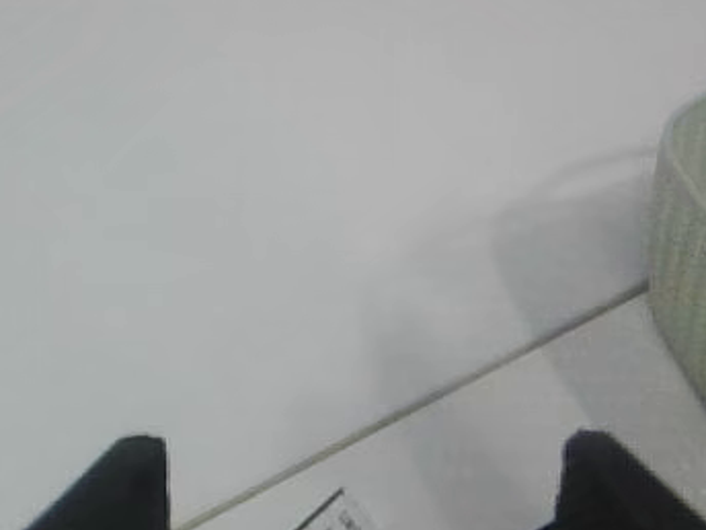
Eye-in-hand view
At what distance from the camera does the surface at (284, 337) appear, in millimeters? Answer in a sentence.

The camera sees the surface at (284, 337) at a depth of 411 millimeters.

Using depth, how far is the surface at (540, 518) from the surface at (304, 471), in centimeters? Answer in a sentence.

Going straight from the surface at (540, 518) to the surface at (304, 471) covers 9 centimeters.

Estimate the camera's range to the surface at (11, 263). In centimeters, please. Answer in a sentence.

Seen from the camera, the surface at (11, 263) lies at a depth of 44 centimeters.

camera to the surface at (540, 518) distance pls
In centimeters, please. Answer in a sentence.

The range from the camera to the surface at (540, 518) is 36 centimeters.

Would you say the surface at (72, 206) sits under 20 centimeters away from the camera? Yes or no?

No

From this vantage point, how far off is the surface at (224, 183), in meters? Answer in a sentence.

The surface at (224, 183) is at a depth of 0.47 meters.

